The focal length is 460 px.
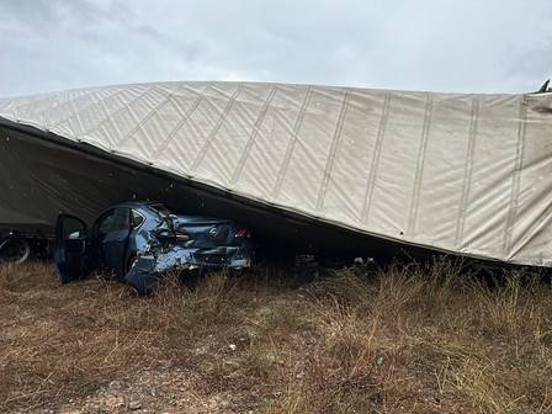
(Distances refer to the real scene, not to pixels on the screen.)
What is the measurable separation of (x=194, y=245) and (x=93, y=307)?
4.69 ft

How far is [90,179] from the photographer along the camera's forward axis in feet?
26.0

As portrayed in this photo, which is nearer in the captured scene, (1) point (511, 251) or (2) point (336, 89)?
(1) point (511, 251)

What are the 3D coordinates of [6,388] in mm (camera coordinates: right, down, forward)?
(-1992, 1344, 3462)

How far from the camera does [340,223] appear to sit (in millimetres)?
5894

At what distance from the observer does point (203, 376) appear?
12.2 feet

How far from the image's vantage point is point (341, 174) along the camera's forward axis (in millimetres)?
6414

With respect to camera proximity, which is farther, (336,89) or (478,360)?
(336,89)

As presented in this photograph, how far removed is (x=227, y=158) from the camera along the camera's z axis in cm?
677

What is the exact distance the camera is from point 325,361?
3.75 meters

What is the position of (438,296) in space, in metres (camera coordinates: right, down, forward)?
(1.87, 1.02, 5.22)

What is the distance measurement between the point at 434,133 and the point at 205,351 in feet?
14.3

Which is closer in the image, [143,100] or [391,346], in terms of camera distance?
[391,346]

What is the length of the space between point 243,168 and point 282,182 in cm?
65

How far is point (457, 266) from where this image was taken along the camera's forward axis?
5743 millimetres

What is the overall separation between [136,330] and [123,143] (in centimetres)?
324

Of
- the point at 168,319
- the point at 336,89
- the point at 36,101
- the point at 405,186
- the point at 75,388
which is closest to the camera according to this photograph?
the point at 75,388

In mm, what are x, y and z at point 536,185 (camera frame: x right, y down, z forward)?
(3383, -282, 5818)

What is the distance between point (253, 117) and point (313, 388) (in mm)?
4927

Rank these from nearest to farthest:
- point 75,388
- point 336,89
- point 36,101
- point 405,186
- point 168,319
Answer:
point 75,388 → point 168,319 → point 405,186 → point 336,89 → point 36,101

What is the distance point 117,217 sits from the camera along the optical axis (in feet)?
23.1

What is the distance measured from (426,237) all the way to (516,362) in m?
2.38

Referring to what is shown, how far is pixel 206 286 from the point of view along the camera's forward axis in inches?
228
